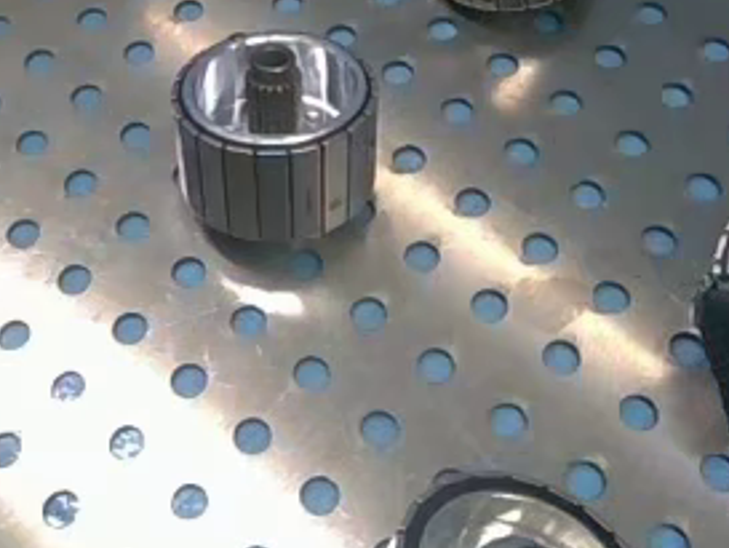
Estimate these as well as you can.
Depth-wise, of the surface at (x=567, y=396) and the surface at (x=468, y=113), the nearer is the surface at (x=567, y=396).
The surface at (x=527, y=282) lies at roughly 214 millimeters from the camera.
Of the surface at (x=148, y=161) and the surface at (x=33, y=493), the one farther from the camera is the surface at (x=148, y=161).
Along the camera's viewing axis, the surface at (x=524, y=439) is 198 millimeters out.
